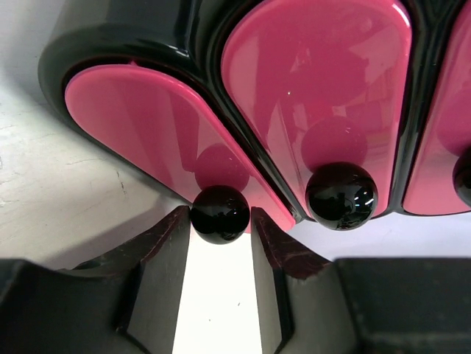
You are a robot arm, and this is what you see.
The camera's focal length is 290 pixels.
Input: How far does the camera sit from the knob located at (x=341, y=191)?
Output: 0.116 m
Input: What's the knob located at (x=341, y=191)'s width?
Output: 0.029 m
